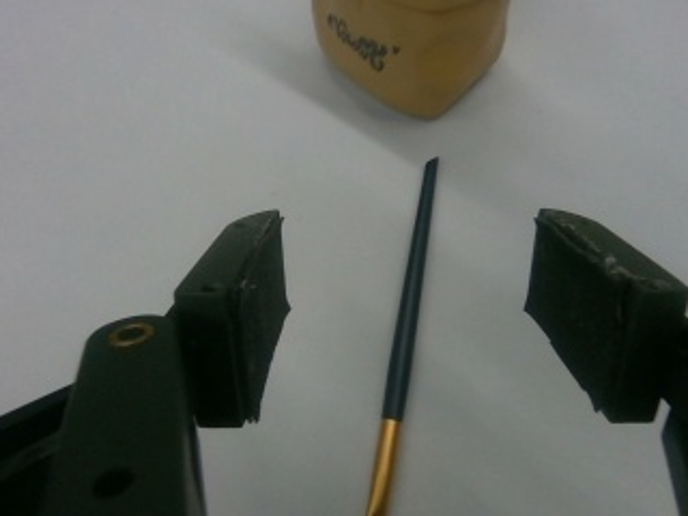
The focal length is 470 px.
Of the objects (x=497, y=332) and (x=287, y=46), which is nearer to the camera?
(x=497, y=332)

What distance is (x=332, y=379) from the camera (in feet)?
0.558

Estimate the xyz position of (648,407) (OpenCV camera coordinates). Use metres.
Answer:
(0.051, 0.025, 0.075)

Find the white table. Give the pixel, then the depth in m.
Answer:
(82, 130), 0.224 m

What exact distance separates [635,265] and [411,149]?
140 mm

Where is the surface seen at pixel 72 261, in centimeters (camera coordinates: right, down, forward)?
(-11.1, 0.1, 19.9)

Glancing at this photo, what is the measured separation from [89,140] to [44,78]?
1.92 inches

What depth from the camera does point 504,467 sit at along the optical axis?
0.501ft

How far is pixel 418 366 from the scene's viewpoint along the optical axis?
16.9cm

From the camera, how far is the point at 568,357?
0.288ft

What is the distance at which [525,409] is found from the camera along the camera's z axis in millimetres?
159

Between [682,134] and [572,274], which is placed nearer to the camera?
[572,274]

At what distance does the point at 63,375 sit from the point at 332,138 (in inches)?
5.59

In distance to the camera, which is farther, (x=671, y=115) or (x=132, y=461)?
(x=671, y=115)

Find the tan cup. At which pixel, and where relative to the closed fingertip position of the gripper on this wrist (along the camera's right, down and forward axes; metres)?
(416, 50), offset (0.011, -0.084, 0.061)

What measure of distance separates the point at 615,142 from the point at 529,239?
63 millimetres

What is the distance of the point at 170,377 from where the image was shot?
6.4 cm

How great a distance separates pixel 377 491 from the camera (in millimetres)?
153

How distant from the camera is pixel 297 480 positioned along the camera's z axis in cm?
15.8
